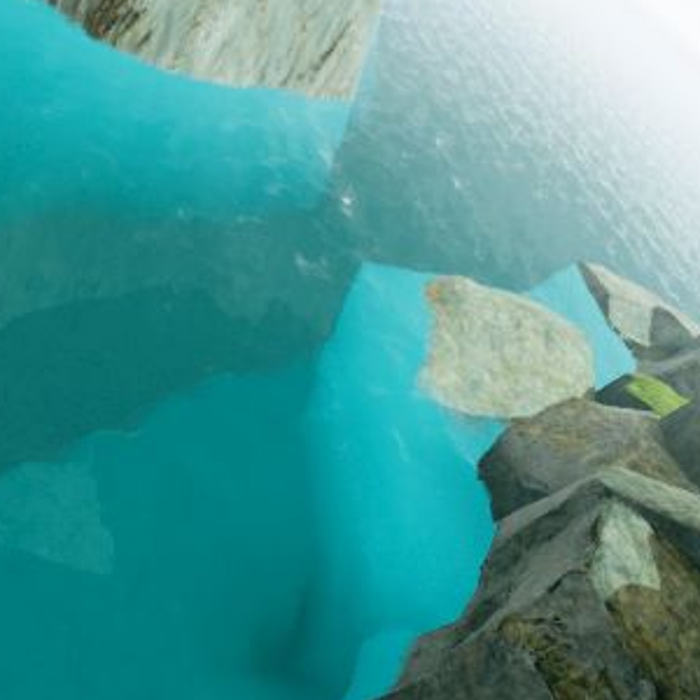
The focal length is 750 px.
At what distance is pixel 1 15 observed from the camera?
689 inches

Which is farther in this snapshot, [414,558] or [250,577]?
[250,577]

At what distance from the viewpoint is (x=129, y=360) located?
23.0 m

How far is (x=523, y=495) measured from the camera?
16483 millimetres

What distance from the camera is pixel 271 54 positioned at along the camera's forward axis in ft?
73.9

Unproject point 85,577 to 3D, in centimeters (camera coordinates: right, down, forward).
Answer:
(-497, 411, 1413)

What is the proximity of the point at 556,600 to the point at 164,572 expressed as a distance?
26.3 feet

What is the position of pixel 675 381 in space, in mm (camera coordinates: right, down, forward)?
(10709, 793, 26846)

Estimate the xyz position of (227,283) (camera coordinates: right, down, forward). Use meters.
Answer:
(-4.42, -2.45, 26.06)

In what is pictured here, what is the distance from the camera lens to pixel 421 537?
15.7 meters

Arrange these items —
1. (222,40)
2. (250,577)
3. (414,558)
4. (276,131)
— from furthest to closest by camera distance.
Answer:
(276,131) > (222,40) > (250,577) > (414,558)

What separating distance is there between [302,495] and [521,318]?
841 cm

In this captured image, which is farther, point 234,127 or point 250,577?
point 234,127

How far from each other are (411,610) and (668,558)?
203 inches

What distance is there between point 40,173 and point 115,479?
28.2 ft

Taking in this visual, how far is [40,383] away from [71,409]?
117cm

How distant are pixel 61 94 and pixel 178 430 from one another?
31.2 feet

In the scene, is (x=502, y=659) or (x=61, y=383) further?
(x=61, y=383)

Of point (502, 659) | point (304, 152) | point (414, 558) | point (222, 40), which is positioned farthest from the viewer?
point (304, 152)

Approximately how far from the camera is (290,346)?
3236 cm

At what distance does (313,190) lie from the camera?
28996 mm

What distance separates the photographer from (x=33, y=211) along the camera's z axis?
19039 mm

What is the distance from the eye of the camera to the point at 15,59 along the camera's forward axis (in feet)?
59.2
